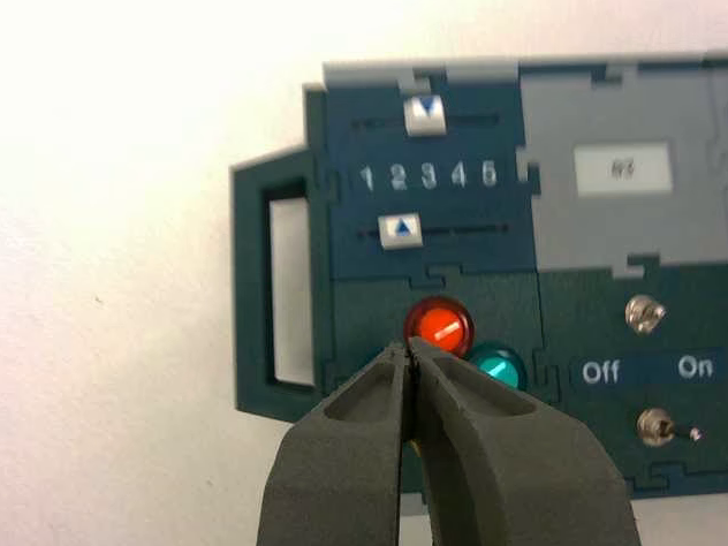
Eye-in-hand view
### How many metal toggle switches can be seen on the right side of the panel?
There are two metal toggle switches.

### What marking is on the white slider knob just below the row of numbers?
It has a blue triangle pointing up towards the numbers.

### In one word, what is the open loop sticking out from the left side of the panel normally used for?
Carrying

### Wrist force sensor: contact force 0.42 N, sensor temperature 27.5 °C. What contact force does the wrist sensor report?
0.42 N

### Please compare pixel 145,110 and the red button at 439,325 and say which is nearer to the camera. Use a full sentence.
Out of pixel 145,110 and the red button at 439,325, closest to the camera is the red button at 439,325.

